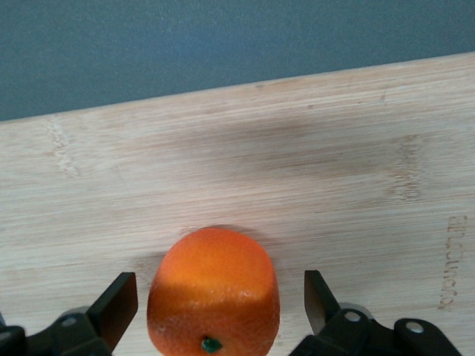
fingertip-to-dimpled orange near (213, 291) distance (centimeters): 4.2
